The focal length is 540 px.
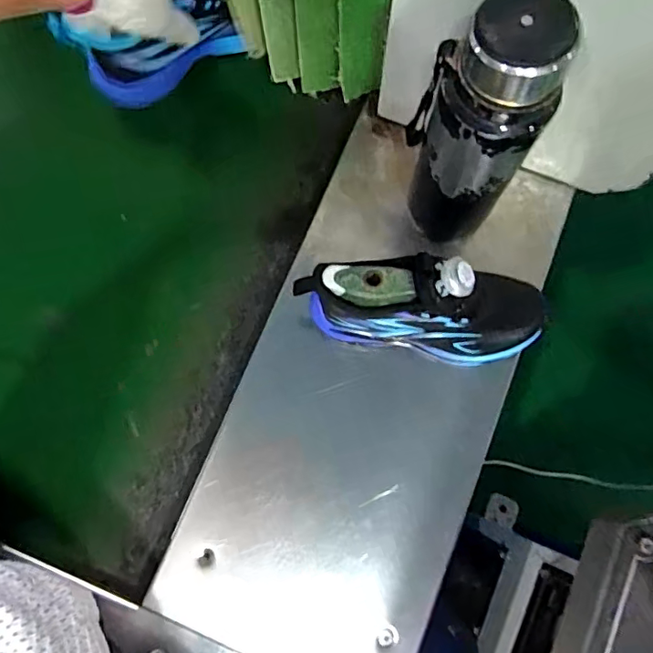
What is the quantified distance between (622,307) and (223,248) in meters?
0.954

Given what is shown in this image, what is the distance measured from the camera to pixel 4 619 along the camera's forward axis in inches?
14.70

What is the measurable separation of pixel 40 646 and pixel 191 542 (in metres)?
0.144

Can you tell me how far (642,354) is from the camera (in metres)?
1.145

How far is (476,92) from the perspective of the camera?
0.365 m

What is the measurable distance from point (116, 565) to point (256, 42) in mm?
560

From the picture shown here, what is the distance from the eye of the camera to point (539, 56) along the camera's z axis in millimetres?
324

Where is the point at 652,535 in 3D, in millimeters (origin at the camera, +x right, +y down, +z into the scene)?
(195, 125, 324)

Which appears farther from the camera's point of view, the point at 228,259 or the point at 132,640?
the point at 228,259

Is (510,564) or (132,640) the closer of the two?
(132,640)

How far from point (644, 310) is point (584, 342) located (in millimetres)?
135

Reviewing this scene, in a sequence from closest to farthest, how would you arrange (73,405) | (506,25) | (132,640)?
(506,25), (132,640), (73,405)

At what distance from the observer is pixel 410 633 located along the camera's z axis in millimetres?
473

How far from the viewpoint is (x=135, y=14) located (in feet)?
1.483

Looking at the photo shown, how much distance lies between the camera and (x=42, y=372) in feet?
1.818

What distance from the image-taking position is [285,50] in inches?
21.39

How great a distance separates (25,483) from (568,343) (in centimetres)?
108.2

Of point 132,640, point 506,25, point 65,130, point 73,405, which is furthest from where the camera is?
point 65,130

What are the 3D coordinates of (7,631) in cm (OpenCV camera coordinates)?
(-21.7, 20.8, 37.0)

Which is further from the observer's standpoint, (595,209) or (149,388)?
(595,209)

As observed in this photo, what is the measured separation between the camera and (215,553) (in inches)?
19.25

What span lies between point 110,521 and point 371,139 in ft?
1.518

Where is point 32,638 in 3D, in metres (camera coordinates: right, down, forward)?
(-0.200, 0.212, 0.369)
